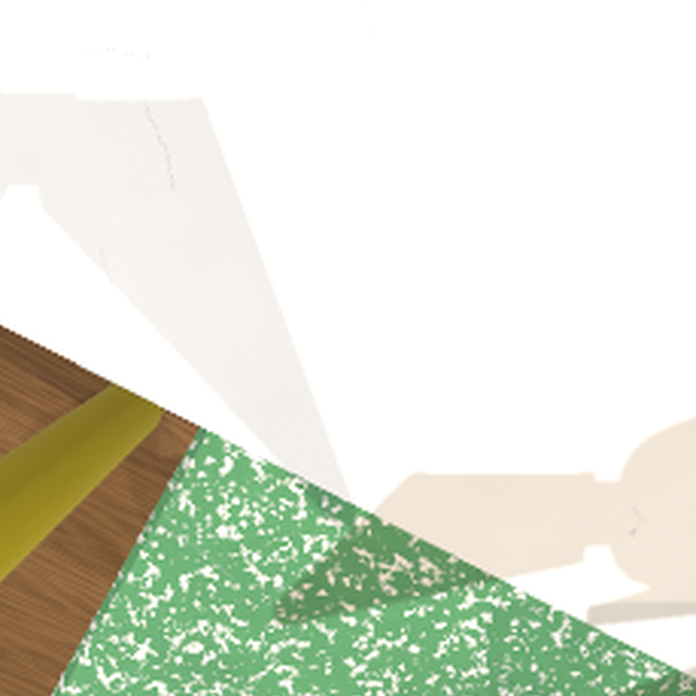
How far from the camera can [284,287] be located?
129 millimetres

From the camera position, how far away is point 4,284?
130mm

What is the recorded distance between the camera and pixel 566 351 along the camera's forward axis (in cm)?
13.0

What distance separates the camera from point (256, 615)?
0.466 feet

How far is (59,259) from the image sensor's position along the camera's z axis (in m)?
0.129

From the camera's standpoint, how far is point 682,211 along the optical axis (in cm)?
12.5
